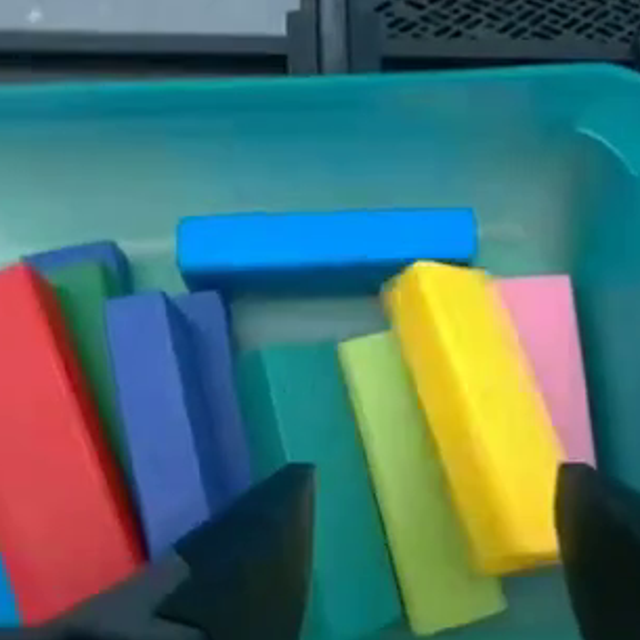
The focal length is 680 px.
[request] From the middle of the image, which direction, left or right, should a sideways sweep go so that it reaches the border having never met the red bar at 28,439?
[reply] Right
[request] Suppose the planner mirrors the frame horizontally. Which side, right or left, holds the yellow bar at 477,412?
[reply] Left
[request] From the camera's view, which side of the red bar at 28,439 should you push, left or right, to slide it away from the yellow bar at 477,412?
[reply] Right
